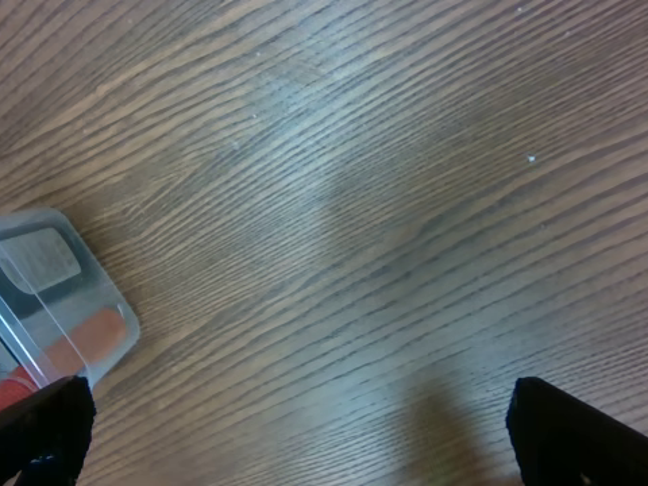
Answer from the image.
quick q: the spot at pixel (529, 261) under 0.38 m from the cam? Return a boolean.
true

Tell me if the spot at pixel (608, 161) is nearer to the camera than 0.19 m. Return a boolean.
false

How much is the distance from the spot at pixel (201, 377) to the spot at pixel (601, 147)?
0.286 m

